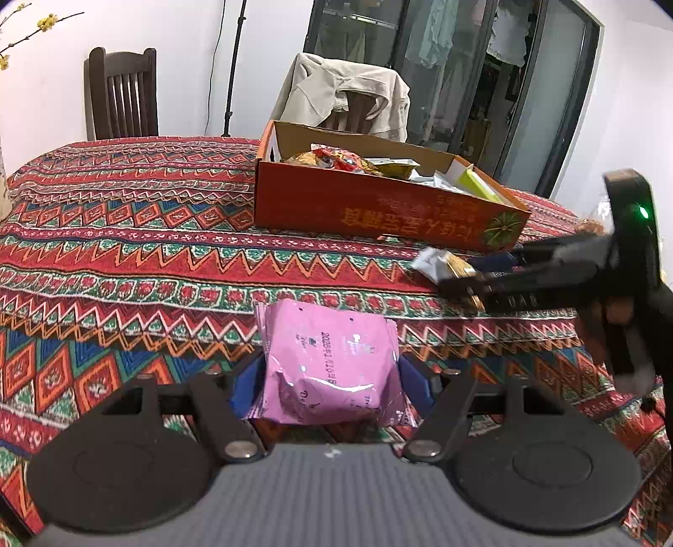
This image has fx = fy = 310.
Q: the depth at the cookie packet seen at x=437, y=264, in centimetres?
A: 27 centimetres
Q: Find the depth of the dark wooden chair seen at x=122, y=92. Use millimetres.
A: 611 millimetres
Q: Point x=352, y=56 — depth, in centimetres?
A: 167 centimetres
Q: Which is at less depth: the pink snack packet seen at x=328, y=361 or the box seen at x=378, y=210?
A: The pink snack packet
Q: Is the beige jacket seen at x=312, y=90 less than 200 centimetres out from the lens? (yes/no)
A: Yes
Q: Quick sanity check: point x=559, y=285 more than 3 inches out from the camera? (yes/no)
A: Yes
